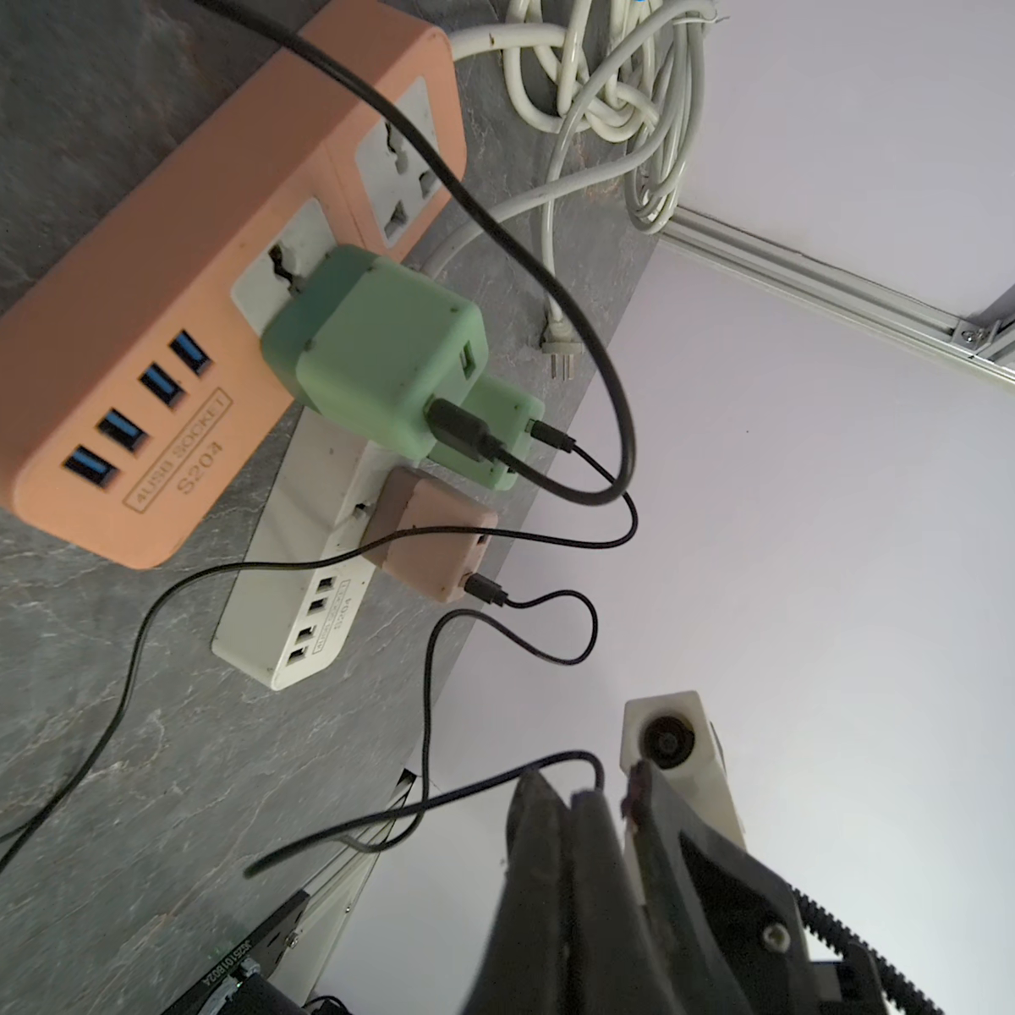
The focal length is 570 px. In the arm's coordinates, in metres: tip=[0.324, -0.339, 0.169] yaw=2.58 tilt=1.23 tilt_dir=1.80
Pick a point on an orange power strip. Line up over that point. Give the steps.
Orange power strip: pixel (112, 403)
Going straight down, the gripper lands at: (22, 511)
Error right in the picture: about 0.026 m
Error up in the picture: about 0.001 m
Picture right, in the arm's axes = (cos(yaw), sin(yaw)) = (cos(2.58), sin(2.58)) = (-0.846, 0.533)
Picture up, in the arm's axes = (-sin(yaw), cos(yaw)) = (-0.533, -0.846)
Move = error right * picture right + error up * picture up = 0.026 * (-0.846, 0.533) + 0.001 * (-0.533, -0.846) = (-0.023, 0.013) m
New position = tip + move = (0.324, -0.339) + (-0.023, 0.013) = (0.301, -0.326) m
Length of the move = sqrt((-0.023)^2 + 0.013^2) = 0.026 m
Already lined up (within 0.02 m)? 0.026 >= 0.02, so no
